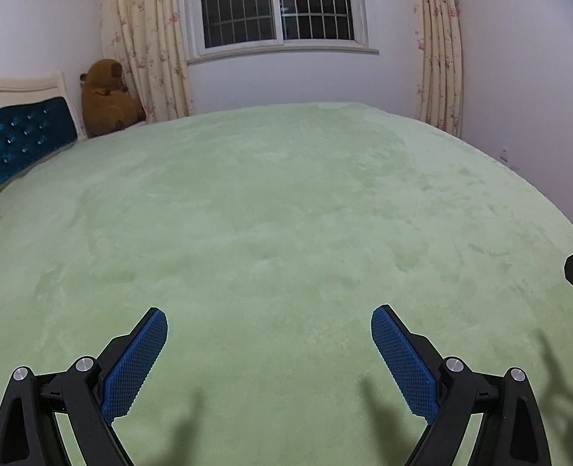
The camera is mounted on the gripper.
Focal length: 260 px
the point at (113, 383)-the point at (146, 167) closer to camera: point at (113, 383)
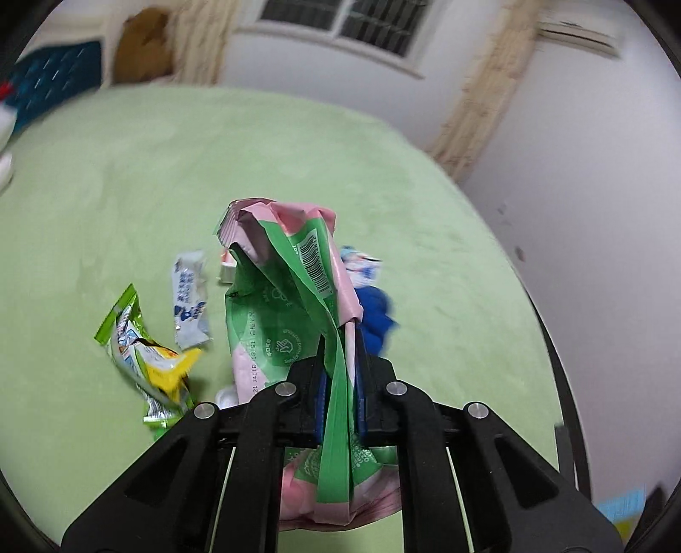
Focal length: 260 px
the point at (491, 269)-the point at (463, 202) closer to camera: point at (491, 269)
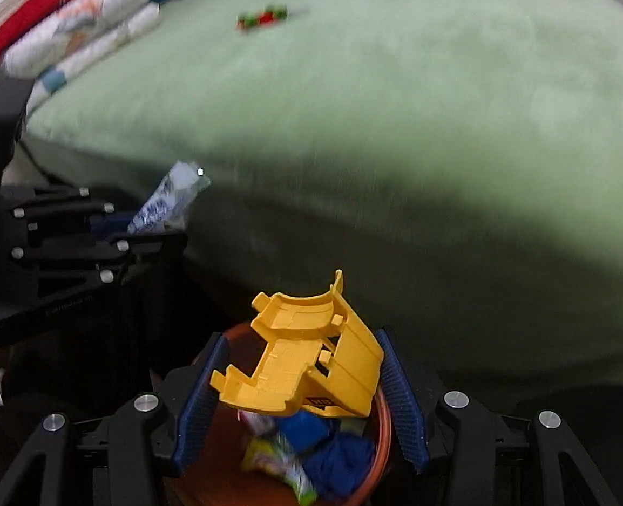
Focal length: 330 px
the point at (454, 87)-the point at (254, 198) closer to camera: point at (454, 87)
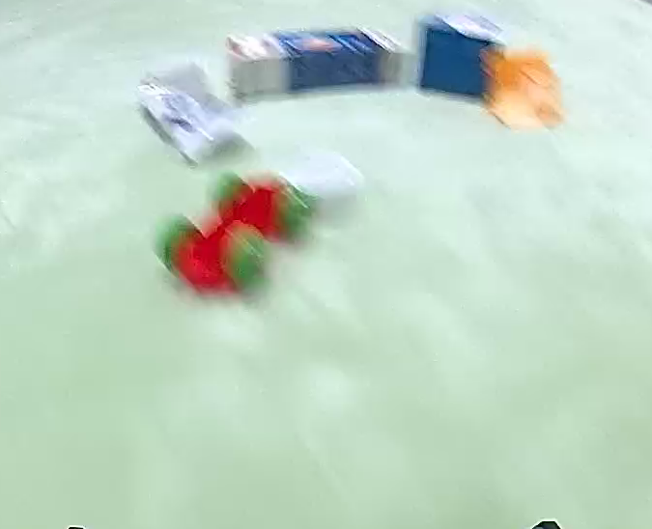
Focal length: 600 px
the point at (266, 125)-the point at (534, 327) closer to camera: point at (534, 327)
